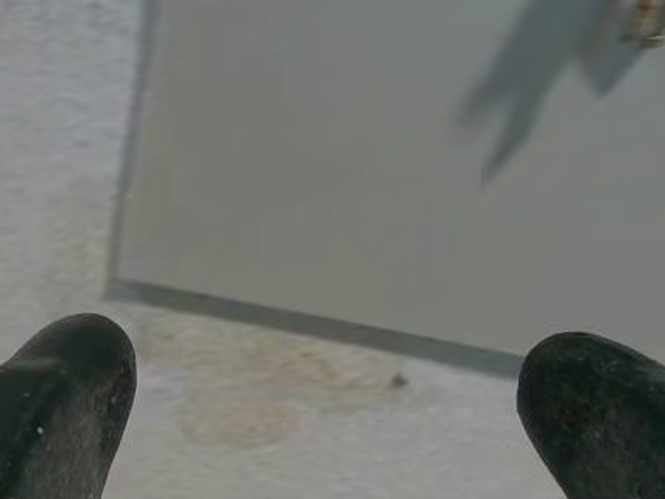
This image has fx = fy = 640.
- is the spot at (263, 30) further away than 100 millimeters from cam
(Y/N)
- Y
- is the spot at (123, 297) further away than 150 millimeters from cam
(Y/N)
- Y
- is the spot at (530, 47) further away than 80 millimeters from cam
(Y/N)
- Y
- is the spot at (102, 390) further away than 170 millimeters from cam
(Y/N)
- N
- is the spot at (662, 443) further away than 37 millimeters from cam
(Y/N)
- Y
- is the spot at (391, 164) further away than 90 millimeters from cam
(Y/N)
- Y
